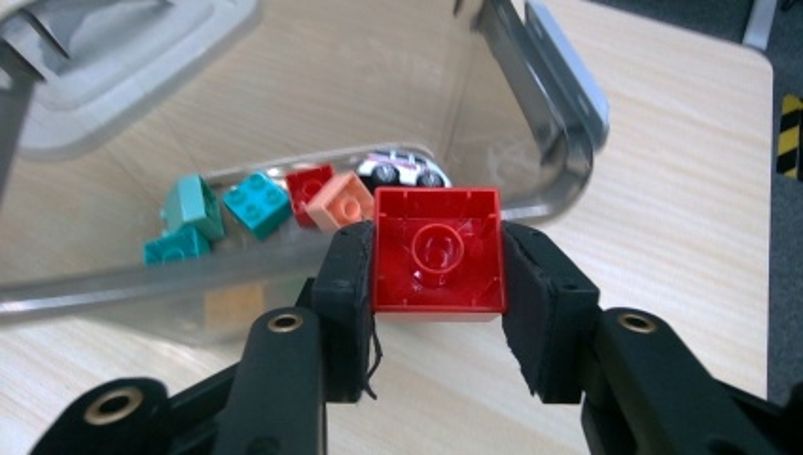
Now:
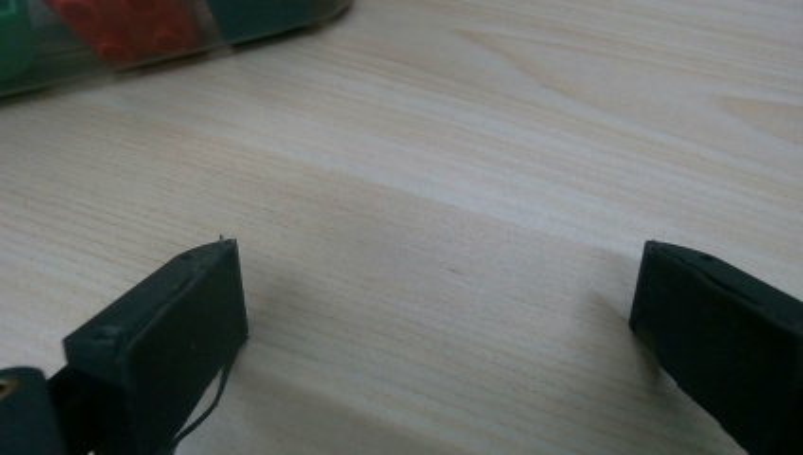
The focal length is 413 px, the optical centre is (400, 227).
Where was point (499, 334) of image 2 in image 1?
out of view
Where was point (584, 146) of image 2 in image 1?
hidden
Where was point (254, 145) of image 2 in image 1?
[421, 371]
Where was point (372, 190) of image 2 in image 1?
[481, 409]
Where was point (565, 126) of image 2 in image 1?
hidden
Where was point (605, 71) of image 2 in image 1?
hidden
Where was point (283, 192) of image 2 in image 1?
[437, 404]
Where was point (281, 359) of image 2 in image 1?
out of view
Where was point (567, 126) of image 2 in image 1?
hidden
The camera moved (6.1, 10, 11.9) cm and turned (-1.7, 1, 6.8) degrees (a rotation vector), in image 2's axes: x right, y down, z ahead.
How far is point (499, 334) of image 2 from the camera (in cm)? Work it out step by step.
In image 1: out of view, so can't triangulate
Depth by eye ~ 9.7 cm
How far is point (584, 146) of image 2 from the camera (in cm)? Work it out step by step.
In image 1: hidden, so can't triangulate
Depth by eye ~ 12.2 cm
